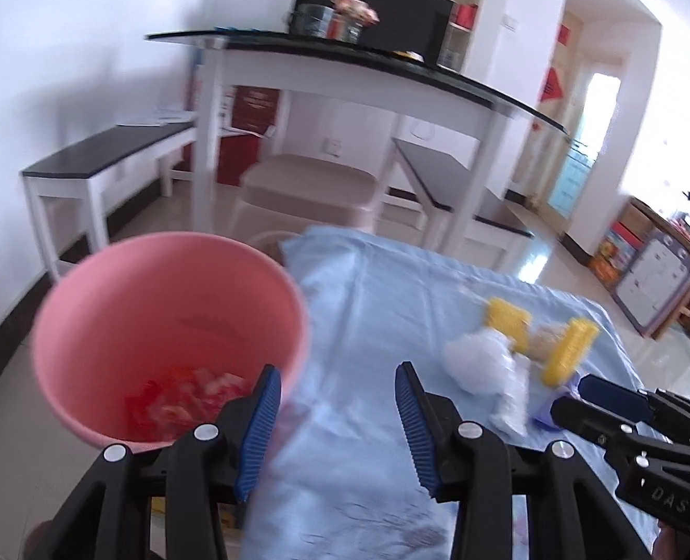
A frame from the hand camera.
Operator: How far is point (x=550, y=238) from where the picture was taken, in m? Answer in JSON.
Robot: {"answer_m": 2.49}
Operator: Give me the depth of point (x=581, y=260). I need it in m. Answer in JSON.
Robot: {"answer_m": 2.20}
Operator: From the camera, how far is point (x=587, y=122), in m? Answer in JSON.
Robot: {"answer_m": 2.26}
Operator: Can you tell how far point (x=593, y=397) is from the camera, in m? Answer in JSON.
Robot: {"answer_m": 0.15}
